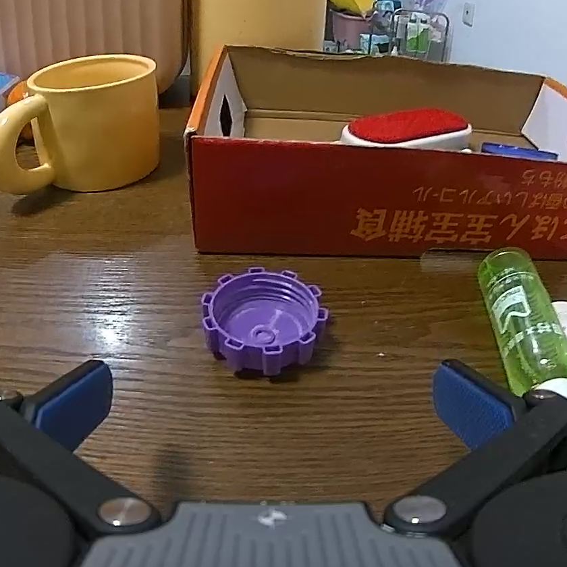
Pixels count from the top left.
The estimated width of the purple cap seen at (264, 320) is 2 in.
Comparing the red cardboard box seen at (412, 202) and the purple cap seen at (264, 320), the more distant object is the red cardboard box.
